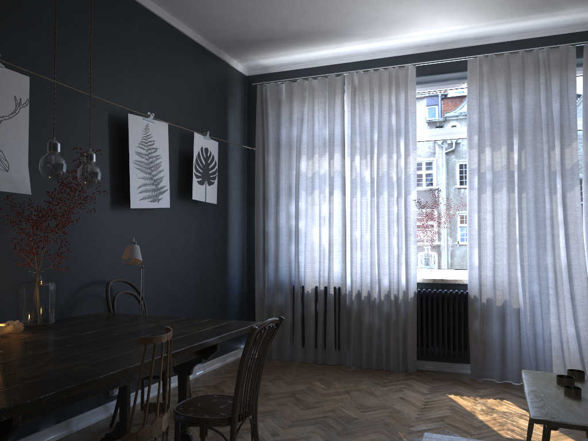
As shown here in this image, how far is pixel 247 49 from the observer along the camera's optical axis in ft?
15.9

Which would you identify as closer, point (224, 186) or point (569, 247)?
point (569, 247)

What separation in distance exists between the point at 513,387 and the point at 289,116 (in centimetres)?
315

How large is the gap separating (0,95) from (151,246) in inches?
62.2

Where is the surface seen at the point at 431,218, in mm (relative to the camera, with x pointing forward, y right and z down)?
(4563, 1232, -91)

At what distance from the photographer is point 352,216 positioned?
15.6ft

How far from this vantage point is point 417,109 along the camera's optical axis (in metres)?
4.99

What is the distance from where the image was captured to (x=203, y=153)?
14.5 feet

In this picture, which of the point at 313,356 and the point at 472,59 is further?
the point at 313,356

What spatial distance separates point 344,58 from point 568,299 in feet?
9.78

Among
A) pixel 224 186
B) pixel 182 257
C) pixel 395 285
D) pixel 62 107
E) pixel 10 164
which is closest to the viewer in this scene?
pixel 10 164

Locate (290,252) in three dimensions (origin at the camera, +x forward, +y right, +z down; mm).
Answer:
(5033, -31, 240)

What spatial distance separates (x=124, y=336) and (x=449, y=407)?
2.38 meters

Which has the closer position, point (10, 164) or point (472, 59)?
point (10, 164)

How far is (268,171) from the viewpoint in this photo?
17.0ft

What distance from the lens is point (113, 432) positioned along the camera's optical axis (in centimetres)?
288

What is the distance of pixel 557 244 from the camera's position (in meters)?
4.09

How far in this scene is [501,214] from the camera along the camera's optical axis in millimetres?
4296

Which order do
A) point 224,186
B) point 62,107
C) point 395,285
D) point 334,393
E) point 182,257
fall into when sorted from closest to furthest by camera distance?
1. point 62,107
2. point 334,393
3. point 182,257
4. point 395,285
5. point 224,186

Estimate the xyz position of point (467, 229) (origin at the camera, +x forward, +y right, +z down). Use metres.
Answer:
(4.44, 1.51, 0.01)

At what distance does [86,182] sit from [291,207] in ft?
9.21

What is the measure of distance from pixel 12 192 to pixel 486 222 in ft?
11.6

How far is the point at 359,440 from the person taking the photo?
2.98m
